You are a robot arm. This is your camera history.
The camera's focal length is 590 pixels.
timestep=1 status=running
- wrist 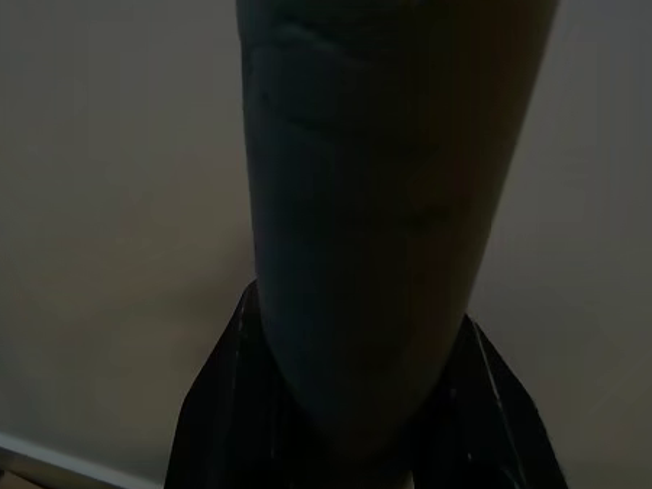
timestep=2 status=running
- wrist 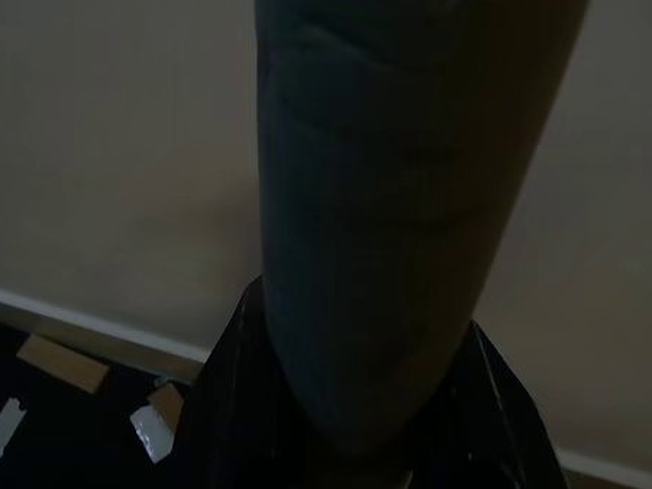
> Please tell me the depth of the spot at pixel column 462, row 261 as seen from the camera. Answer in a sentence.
In this image, the depth of the spot at pixel column 462, row 261 is roughly 0.059 m.
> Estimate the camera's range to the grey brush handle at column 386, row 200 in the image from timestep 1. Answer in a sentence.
The range from the camera to the grey brush handle at column 386, row 200 in the image from timestep 1 is 0.053 m.
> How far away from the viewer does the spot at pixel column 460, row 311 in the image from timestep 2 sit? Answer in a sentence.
Along the camera's viewing axis, the spot at pixel column 460, row 311 in the image from timestep 2 is 0.065 m out.
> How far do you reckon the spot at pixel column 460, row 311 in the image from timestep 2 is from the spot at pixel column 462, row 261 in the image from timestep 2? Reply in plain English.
Straight-line distance, the spot at pixel column 460, row 311 in the image from timestep 2 to the spot at pixel column 462, row 261 in the image from timestep 2: 0.008 m.
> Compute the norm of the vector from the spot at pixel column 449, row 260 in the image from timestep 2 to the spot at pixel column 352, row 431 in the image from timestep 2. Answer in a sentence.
A straight line from the spot at pixel column 449, row 260 in the image from timestep 2 to the spot at pixel column 352, row 431 in the image from timestep 2 would be 0.026 m long.
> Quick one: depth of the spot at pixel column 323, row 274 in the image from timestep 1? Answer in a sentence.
In camera coordinates, the spot at pixel column 323, row 274 in the image from timestep 1 has a depth of 0.058 m.
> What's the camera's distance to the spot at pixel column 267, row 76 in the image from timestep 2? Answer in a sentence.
Seen from the camera, the spot at pixel column 267, row 76 in the image from timestep 2 lies at a depth of 0.055 m.
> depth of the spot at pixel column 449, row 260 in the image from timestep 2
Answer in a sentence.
The depth at the spot at pixel column 449, row 260 in the image from timestep 2 is 0.058 m.
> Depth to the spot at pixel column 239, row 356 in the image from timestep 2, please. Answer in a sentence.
The spot at pixel column 239, row 356 in the image from timestep 2 is at a depth of 0.066 m.
